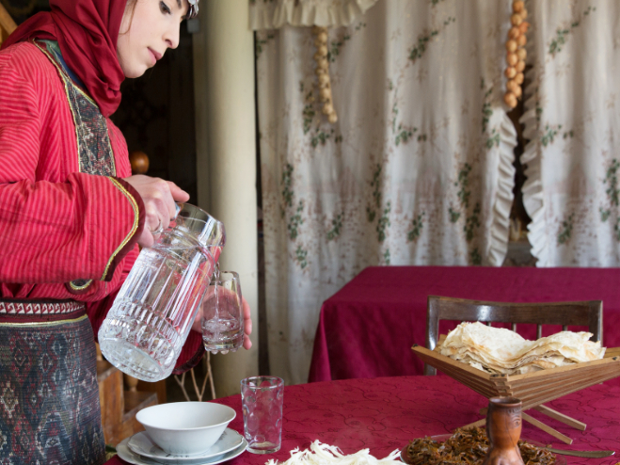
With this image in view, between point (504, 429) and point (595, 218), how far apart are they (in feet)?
10.6

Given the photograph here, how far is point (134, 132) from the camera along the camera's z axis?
23.2ft

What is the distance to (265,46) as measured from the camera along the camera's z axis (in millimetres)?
4556

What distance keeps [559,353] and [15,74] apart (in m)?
1.09

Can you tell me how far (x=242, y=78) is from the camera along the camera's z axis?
168 inches

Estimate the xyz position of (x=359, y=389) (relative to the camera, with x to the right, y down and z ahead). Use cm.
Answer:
(11, 34, 186)

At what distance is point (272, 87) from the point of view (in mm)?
4580

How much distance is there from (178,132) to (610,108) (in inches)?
150

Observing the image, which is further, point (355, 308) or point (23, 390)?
point (355, 308)

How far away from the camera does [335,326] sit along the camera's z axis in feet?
10.0

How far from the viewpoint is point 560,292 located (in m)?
3.17

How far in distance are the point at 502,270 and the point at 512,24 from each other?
115cm

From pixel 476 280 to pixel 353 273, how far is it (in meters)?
1.18

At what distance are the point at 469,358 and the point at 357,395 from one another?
10.0 inches

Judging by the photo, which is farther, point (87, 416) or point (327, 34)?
point (327, 34)

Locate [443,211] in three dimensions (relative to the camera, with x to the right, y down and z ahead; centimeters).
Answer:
(65, -10, 432)

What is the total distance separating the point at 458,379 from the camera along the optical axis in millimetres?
1581

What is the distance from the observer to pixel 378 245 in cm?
443

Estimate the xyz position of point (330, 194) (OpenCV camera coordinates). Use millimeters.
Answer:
(104, -196, 4555)

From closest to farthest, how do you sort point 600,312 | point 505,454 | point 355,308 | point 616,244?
point 505,454, point 600,312, point 355,308, point 616,244

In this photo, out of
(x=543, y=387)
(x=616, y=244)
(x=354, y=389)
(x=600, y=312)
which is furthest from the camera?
(x=616, y=244)

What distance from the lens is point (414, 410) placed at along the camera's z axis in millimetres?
1712

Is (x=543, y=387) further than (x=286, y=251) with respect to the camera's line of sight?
No
